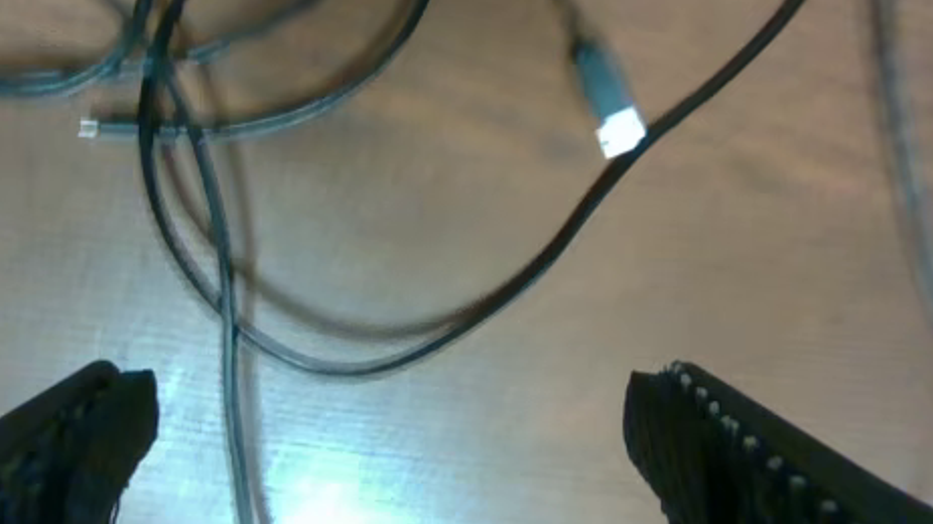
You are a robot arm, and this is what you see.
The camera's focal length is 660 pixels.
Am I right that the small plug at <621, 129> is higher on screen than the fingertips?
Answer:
Yes.
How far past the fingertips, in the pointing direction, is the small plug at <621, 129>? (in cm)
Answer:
I'd say 16.7 cm.
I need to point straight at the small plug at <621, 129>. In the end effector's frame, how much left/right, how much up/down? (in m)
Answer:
Move the gripper 0.089 m right and 0.026 m down.
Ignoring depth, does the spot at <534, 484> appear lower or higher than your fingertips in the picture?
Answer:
In the picture, the spot at <534, 484> appears lower than the fingertips.
